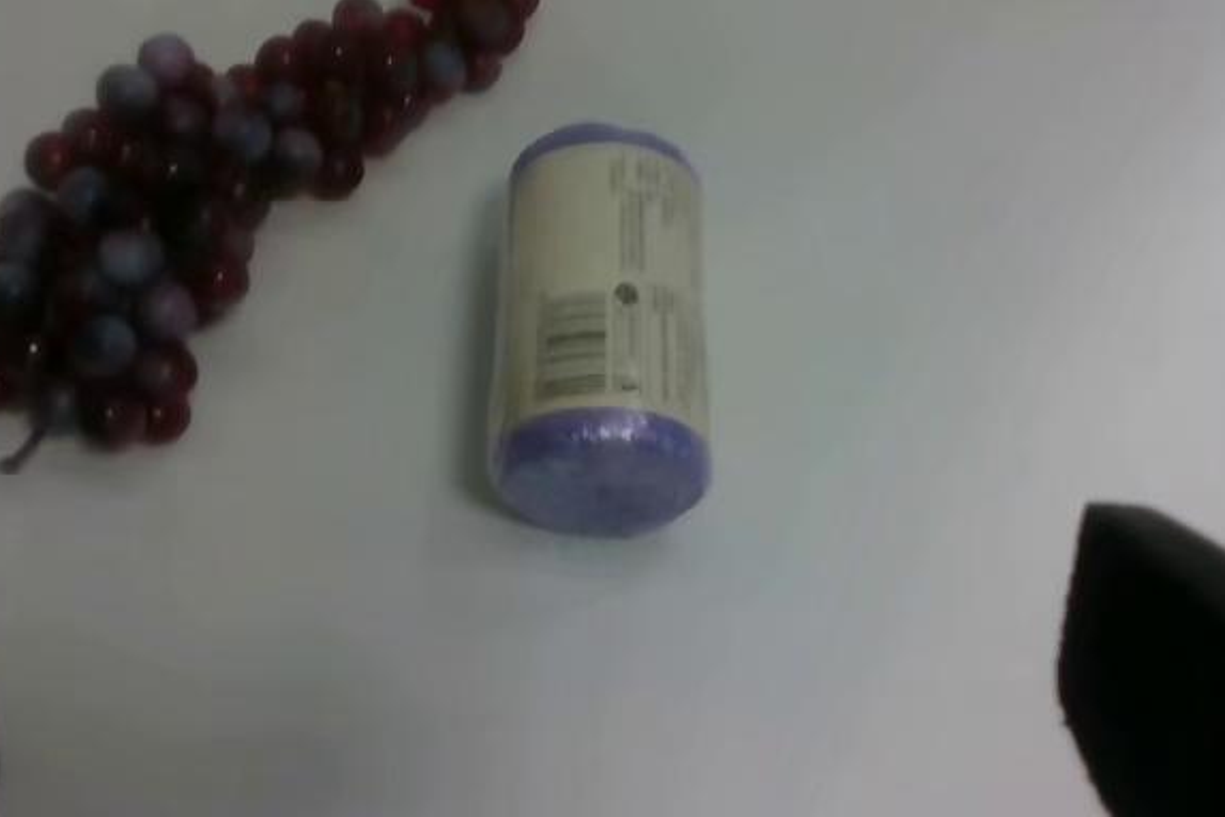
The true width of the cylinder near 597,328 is 6.0 cm.
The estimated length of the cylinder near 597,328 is 12.4 cm.
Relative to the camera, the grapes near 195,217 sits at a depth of 39.8 cm.
